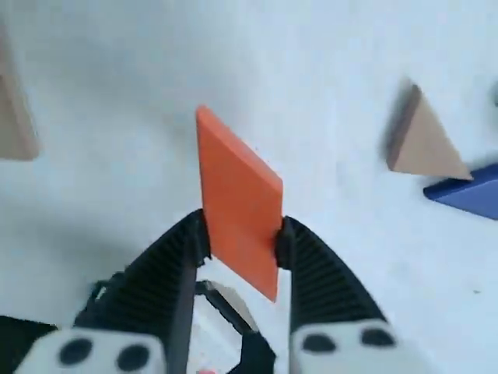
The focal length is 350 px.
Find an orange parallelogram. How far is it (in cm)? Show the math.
Position in the image: (237, 199)
Edges: (202, 206), (282, 200)
Apparent span = √((282 - 202)² + (206 - 200)²) = 80 px
Physical span ≈ 2.7 cm
Depth = focal length · physical span / apparent span = 350 · 2.7 / 80 = 11.8 cm
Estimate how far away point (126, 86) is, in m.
0.14
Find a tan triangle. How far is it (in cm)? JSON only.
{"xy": [424, 143], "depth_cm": 13.5}
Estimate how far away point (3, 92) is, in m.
0.14
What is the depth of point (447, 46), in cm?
12.2
